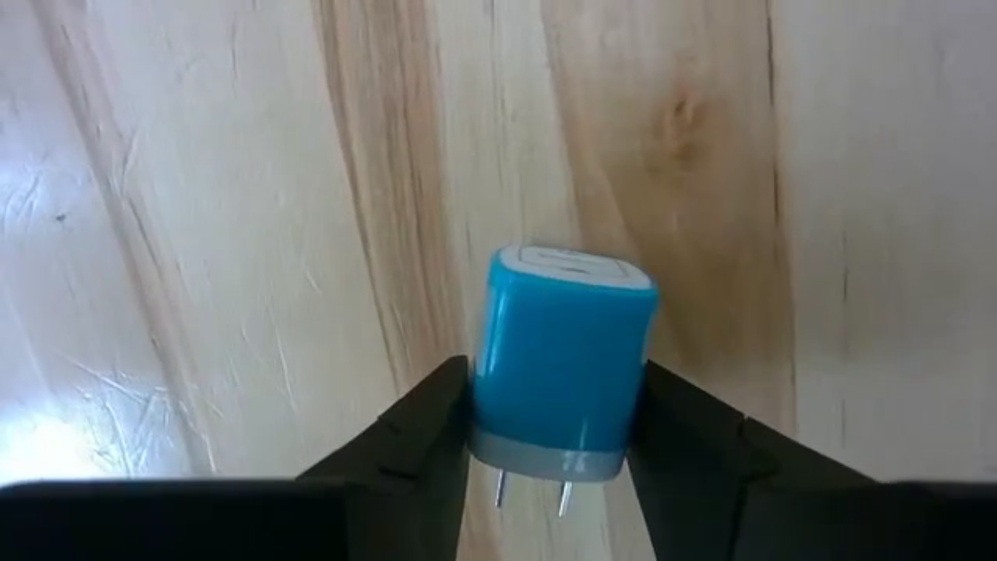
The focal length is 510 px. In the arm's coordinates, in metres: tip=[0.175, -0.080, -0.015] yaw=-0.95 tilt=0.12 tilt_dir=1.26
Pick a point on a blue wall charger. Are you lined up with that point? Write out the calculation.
Blue wall charger: at (563, 366)
Spot straight below the gripper: (549, 373)
Offset right in the image ≈ 0.000 m
Offset up in the image ≈ 0.014 m
Image right, in the arm's axes = (cos(yaw), sin(yaw)) = (cos(-0.95), sin(-0.95)) = (0.582, -0.813)
Image up, in the arm's axes = (-sin(yaw), cos(yaw)) = (0.813, 0.582)
Move = offset right × image right + offset up × image up = 0.000 × (0.582, -0.813) + 0.014 × (0.813, 0.582) = (0.011, 0.008) m
Target = tip + move = (0.175, -0.080) + (0.011, 0.008) = (0.186, -0.072) m
Length of the move = √(0.011² + 0.008²) = 0.014 m
Lined up (within 0.02 m)? 0.014 < 0.02, so yes
